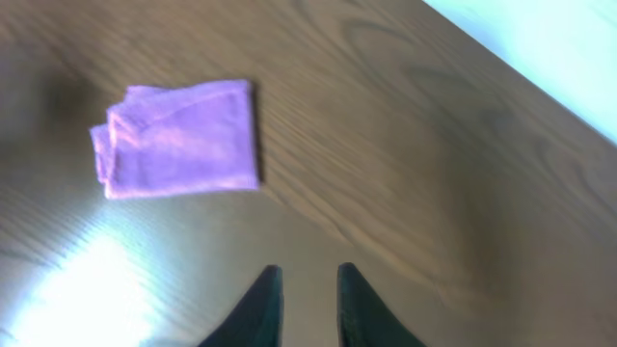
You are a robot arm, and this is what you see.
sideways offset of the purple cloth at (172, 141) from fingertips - Left: 155 millimetres
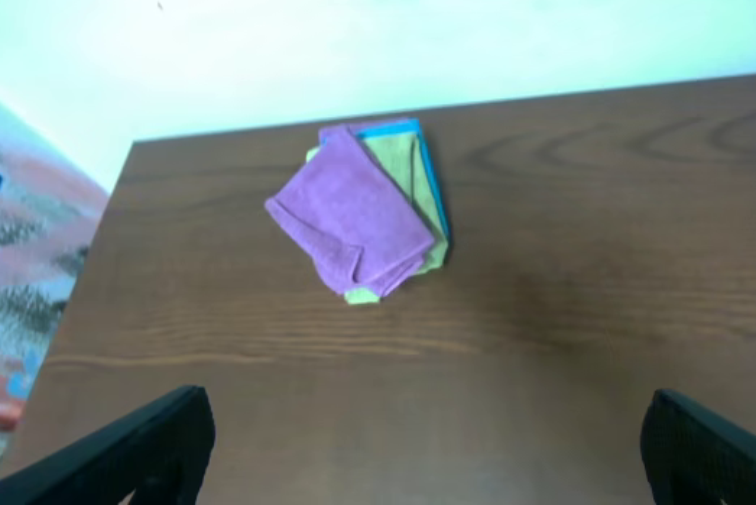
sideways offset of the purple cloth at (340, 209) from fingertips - Left: 84 millimetres
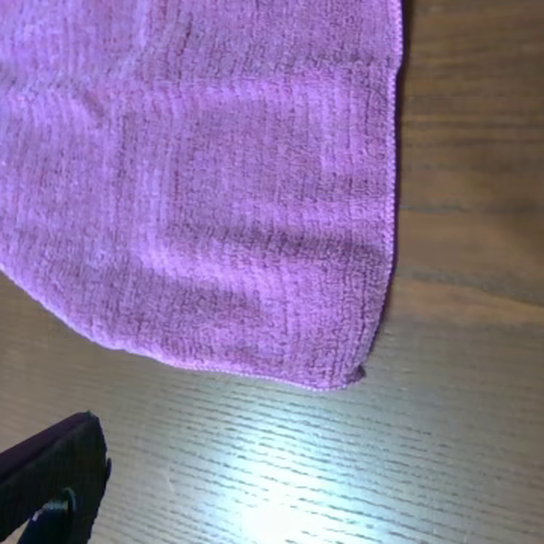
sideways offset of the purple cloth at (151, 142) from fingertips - Left: 94 millimetres
